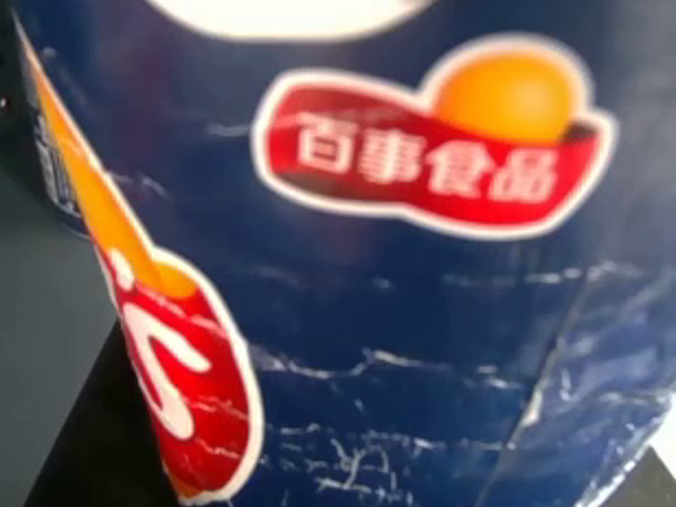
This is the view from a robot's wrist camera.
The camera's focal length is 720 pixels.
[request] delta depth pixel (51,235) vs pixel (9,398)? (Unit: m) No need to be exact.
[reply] 0.05 meters
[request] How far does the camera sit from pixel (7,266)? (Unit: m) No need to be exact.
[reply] 0.27 meters
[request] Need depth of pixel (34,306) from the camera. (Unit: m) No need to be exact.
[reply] 0.26 meters
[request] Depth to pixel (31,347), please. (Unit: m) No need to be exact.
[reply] 0.25 meters
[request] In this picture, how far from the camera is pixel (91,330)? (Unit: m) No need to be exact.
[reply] 0.26 meters
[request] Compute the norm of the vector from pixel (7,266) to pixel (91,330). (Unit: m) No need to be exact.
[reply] 0.04 meters
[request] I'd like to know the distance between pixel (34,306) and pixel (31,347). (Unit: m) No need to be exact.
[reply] 0.02 meters
